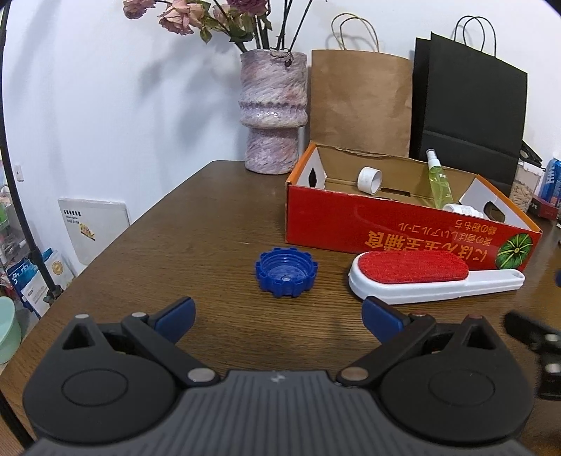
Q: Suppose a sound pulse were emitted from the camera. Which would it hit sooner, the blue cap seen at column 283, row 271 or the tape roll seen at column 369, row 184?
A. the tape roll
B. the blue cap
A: B. the blue cap
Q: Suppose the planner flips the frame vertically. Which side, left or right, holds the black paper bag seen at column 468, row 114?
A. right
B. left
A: A. right
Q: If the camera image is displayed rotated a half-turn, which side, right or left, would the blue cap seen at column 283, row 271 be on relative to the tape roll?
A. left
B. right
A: B. right
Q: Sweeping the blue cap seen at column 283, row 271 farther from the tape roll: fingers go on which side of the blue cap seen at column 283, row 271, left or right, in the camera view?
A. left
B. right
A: B. right
